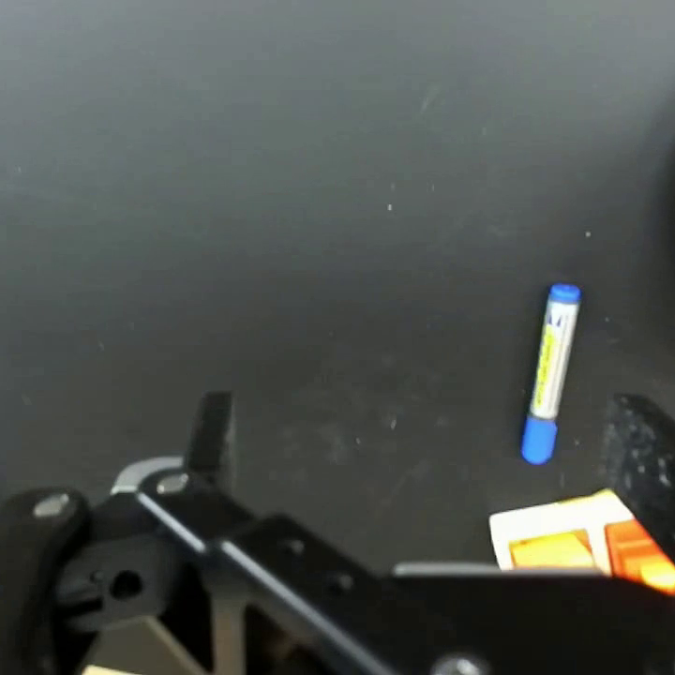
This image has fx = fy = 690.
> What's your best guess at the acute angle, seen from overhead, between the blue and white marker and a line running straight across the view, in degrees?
89
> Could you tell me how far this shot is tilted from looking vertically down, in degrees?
25
